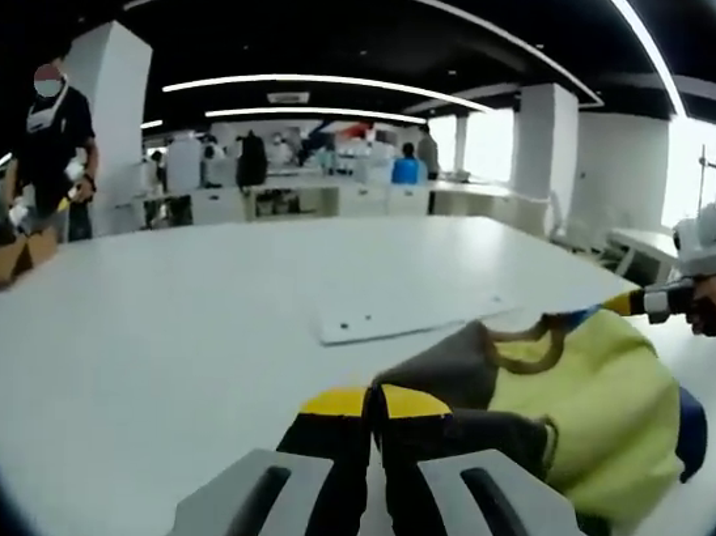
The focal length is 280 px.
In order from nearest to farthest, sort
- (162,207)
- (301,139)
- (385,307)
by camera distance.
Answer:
(385,307)
(162,207)
(301,139)

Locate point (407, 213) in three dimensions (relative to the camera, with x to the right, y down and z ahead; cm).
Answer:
(42.0, -46.2, 230.4)

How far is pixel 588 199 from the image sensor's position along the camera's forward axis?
3339 millimetres

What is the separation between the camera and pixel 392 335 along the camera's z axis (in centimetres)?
29.3

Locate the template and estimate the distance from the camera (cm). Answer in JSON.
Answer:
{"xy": [406, 314], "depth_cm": 33.3}

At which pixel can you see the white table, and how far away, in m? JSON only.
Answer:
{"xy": [178, 340], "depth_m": 0.254}

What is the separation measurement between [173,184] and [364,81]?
162.40 inches

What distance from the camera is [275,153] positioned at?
5276 mm

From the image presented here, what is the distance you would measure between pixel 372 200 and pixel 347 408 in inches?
85.58

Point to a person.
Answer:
(53, 145)

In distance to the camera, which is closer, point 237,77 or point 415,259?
point 415,259

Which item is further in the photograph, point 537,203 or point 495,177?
point 495,177

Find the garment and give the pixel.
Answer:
[597,407]

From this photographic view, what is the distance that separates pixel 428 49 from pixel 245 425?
4296 millimetres

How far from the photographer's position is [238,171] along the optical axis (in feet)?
6.070

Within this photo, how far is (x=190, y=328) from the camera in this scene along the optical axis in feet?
0.909

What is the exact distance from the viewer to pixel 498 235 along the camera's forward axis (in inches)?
29.23

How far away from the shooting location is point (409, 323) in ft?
1.031

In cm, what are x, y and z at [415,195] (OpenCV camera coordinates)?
(48.5, -61.8, 227.2)

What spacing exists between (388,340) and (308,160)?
5.994 meters

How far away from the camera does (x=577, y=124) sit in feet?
10.639
